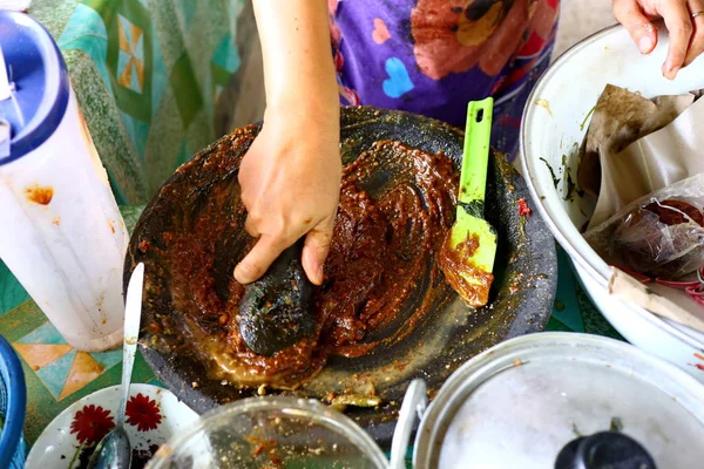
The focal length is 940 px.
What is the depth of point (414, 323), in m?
0.912
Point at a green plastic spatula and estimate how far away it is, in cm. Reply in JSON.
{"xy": [469, 215], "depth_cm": 94.4}
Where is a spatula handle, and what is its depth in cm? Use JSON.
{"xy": [476, 150], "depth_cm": 95.9}
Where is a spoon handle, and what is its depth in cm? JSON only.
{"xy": [130, 334], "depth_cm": 83.7}
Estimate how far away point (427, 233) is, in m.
0.981
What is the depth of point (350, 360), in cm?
88.4
